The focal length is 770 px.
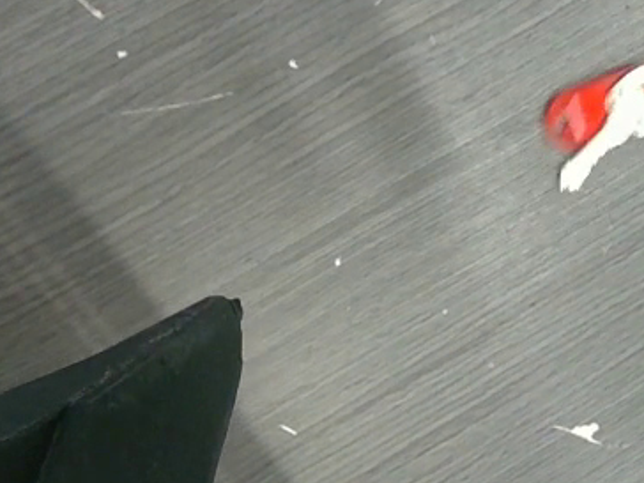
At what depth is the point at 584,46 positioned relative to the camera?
0.268 metres

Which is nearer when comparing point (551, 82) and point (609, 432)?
point (551, 82)

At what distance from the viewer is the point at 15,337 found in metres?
0.294

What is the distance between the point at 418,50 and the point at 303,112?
0.046 metres

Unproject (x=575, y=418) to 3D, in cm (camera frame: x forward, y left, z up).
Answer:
(30.5, -10.5, -7.4)

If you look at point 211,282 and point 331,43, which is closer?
point 331,43

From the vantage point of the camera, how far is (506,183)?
281 millimetres

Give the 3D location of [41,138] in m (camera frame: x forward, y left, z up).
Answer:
(0.277, 0.091, 0.035)

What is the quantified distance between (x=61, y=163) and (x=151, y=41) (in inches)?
2.03

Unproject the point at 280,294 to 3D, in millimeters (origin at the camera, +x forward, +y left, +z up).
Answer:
(291, 14, -19)

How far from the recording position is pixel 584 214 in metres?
0.284

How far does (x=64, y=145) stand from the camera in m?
0.278

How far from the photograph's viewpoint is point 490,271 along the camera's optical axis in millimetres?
289

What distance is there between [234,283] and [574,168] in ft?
0.437

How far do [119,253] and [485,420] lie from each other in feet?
0.500

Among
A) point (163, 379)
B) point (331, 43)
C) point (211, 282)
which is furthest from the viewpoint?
point (211, 282)

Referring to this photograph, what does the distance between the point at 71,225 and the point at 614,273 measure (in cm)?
20.1

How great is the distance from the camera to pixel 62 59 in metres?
0.271

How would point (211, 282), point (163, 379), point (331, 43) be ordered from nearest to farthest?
1. point (163, 379)
2. point (331, 43)
3. point (211, 282)

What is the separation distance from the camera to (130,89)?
27.3 centimetres

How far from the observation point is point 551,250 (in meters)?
0.287

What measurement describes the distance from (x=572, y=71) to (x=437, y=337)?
0.372 ft

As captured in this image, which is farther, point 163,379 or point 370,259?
point 370,259
